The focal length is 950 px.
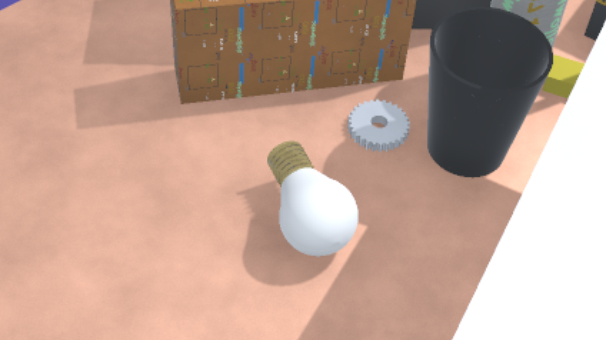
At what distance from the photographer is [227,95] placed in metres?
0.702

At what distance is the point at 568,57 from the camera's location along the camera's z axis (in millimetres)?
754

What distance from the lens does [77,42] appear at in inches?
29.01

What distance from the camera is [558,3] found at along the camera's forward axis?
0.646 meters

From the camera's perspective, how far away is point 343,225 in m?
0.591
